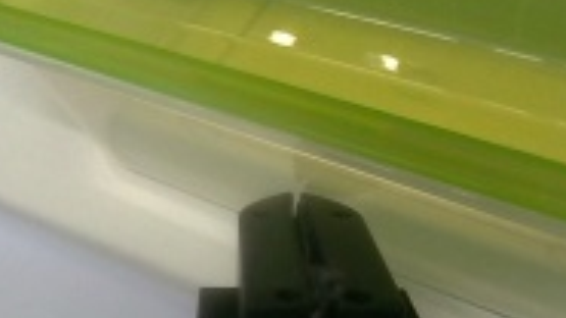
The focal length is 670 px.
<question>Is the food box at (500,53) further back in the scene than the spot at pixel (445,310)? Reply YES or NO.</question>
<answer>YES.</answer>
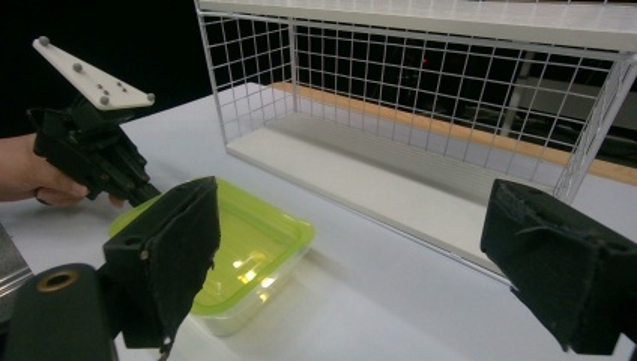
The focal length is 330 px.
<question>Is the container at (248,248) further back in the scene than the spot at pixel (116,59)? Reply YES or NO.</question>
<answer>NO.</answer>
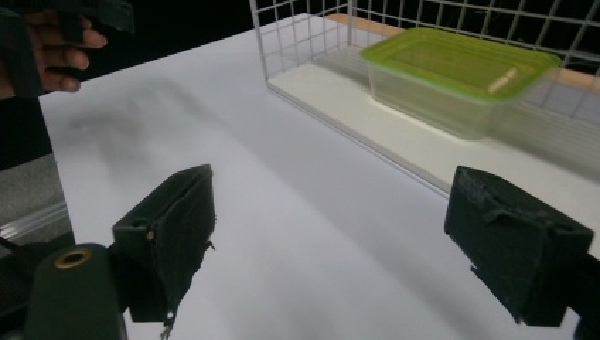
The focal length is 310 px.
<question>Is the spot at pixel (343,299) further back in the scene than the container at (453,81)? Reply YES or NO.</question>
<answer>NO.</answer>
